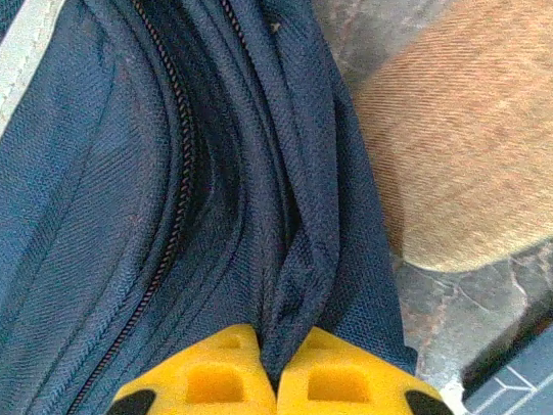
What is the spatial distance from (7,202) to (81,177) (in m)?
0.038

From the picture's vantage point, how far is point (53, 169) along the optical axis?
0.143 m

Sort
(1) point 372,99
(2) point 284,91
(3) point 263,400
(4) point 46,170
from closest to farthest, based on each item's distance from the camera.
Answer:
(3) point 263,400
(2) point 284,91
(1) point 372,99
(4) point 46,170

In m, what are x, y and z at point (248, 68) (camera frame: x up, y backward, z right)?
(0.037, -0.106, -0.007)

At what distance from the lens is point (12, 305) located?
156 mm

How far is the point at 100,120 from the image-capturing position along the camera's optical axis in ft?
0.434

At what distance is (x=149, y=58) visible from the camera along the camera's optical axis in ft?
0.377

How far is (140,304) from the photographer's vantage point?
12.8 centimetres

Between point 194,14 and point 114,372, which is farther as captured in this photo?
point 114,372

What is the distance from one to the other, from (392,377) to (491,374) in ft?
0.257

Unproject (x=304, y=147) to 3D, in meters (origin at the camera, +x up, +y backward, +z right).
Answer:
(0.015, -0.101, 0.007)

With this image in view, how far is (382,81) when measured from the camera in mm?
123

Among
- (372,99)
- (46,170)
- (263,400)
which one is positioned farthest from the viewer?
(46,170)

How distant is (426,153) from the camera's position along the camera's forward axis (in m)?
0.120

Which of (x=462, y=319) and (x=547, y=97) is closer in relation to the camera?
(x=547, y=97)

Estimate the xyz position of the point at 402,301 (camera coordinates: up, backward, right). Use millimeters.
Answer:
(-32, -138, 43)

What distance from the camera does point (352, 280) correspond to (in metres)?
0.111

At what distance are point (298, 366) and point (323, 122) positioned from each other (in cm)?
5.8

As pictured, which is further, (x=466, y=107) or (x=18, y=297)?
(x=18, y=297)

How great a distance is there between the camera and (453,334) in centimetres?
13.3

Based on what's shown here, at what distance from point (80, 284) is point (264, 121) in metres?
0.088

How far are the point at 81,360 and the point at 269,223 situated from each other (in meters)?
0.081

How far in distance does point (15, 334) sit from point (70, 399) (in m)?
0.037
